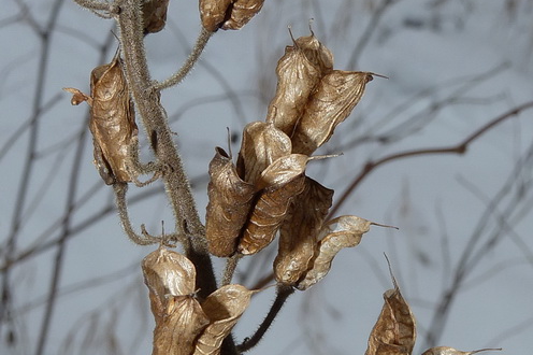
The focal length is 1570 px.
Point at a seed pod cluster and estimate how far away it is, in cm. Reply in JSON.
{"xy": [283, 169], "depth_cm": 18.7}
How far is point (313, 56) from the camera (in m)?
0.20
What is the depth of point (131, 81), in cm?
18.8
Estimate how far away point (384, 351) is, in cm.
19.5
